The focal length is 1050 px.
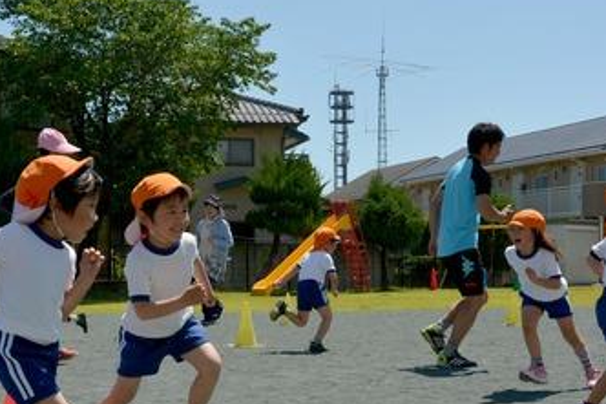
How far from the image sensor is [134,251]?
235 inches

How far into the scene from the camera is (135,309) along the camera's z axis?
18.4ft

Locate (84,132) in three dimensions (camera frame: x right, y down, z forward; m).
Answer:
(-7.01, -2.23, 33.76)

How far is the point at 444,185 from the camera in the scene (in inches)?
419

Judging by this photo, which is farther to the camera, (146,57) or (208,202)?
(146,57)

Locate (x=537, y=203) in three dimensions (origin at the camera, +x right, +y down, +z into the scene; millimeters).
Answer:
(11758, 103, 52941)

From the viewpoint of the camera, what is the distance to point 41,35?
32.4m

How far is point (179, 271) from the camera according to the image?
5964mm

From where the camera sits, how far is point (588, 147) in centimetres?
4940

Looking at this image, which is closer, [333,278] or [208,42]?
[333,278]

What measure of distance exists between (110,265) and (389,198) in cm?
1296

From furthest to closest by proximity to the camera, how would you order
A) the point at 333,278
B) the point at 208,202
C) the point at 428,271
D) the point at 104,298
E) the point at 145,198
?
the point at 428,271, the point at 104,298, the point at 208,202, the point at 333,278, the point at 145,198

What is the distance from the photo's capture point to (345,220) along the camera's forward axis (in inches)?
1470

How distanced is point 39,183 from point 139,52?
2892 centimetres

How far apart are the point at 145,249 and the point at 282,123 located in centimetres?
4015

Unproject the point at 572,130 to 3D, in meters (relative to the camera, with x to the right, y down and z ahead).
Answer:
(14.27, -3.76, 56.20)

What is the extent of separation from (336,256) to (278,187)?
201 inches

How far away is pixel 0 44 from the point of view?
3374 centimetres

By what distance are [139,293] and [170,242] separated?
1.10 ft

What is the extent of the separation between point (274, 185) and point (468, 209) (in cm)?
2973

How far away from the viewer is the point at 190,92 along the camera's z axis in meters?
34.3

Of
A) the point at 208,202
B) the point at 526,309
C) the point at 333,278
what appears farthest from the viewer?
the point at 208,202

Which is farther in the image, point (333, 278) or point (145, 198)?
point (333, 278)
